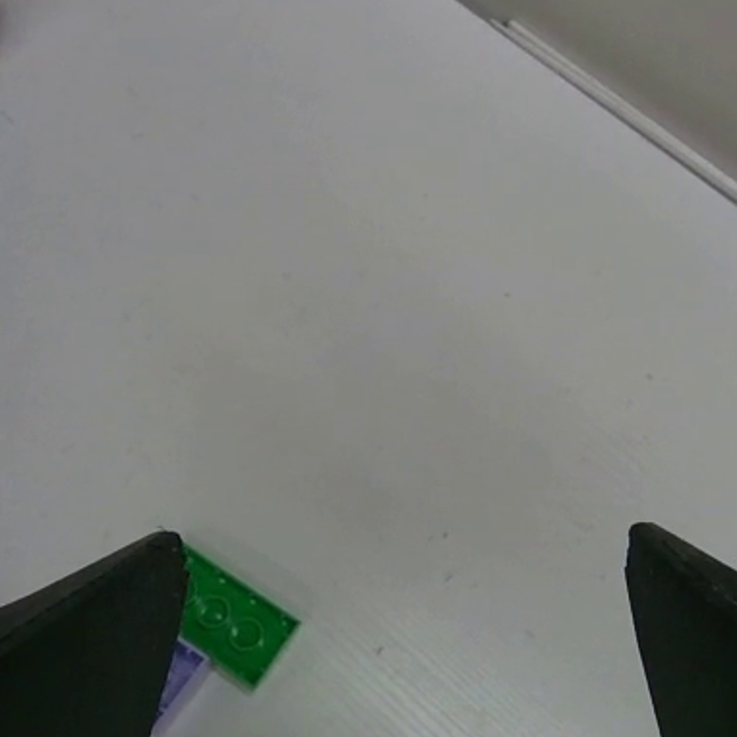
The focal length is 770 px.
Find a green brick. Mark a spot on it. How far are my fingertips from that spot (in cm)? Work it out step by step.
Where the fingertips would meet: pixel (404, 545), depth ≈ 14.9 cm
Green brick: pixel (231, 623), depth ≈ 30.7 cm
Forward = object depth − fingertip depth = 30.7 − 14.9 = 15.8 cm
Right of the fingertips ≈ -7.5 cm
Down from the fingertips ≈ 5.2 cm
Distance = √(forward² + right² + down²) = √(15.8² + (-7.5)² + 5.2²) = 18.2 cm
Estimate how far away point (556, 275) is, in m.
0.420
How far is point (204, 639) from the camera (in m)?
0.302
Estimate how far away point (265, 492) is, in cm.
34.0
